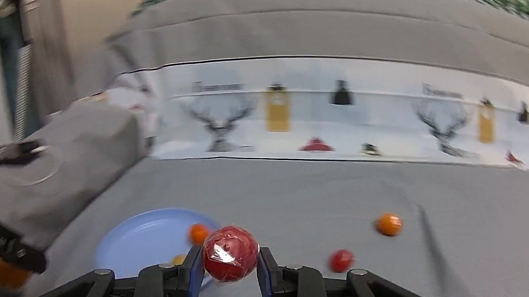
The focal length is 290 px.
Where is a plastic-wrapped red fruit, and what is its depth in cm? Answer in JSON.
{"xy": [231, 250], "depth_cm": 13.0}
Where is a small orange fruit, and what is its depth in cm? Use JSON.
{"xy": [388, 225], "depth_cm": 41.5}
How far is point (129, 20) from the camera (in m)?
0.752
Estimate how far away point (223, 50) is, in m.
0.714
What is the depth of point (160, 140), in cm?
80.5
